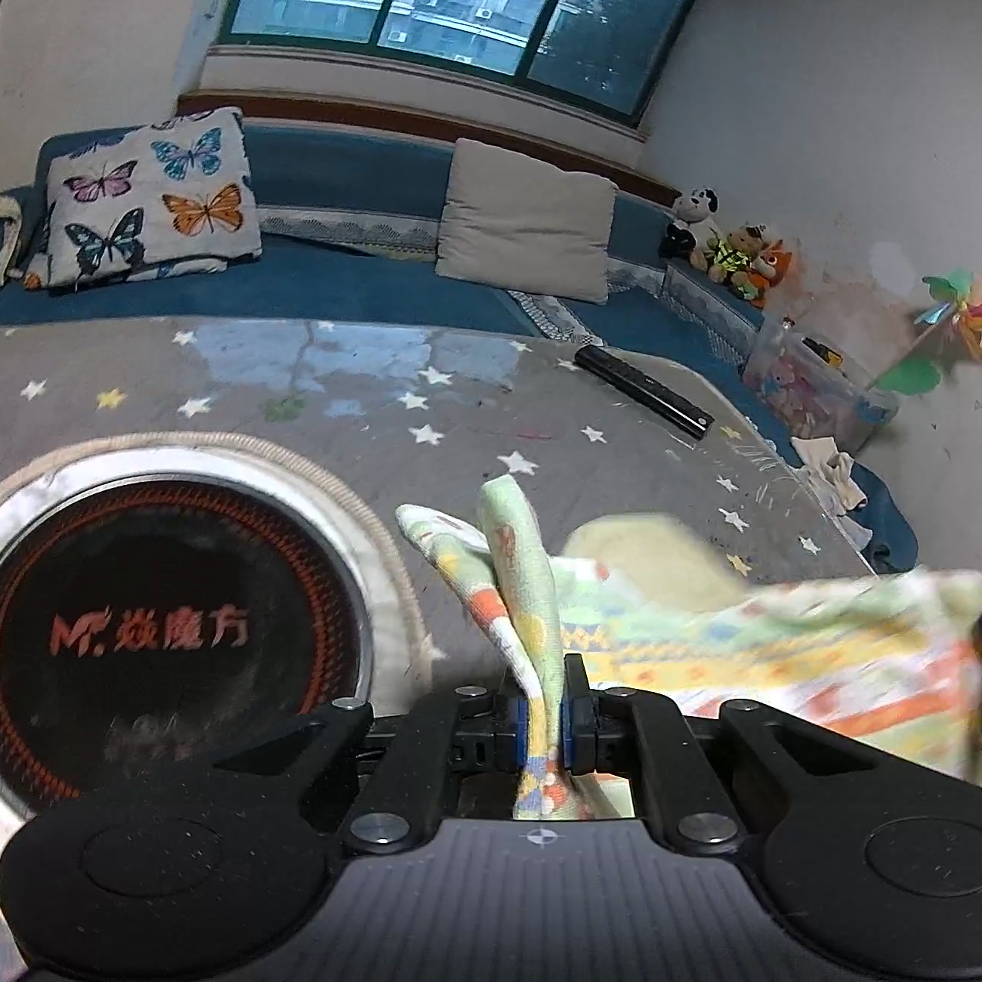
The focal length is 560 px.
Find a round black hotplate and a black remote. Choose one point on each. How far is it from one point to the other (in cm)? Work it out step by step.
Round black hotplate: at (164, 619), depth ≈ 23.2 cm
Black remote: at (617, 373), depth ≈ 57.1 cm
Gap in the image plane ≈ 33.9 cm
Depth gap = 57.1 − 23.2 = 33.9 cm
Straight-line distance = √(gap in the image plane² + depth gap²) = √(33.9² + 33.9²) = 47.9 cm
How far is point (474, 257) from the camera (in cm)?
155.7
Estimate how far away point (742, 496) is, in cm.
50.1
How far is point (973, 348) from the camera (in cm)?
107.5
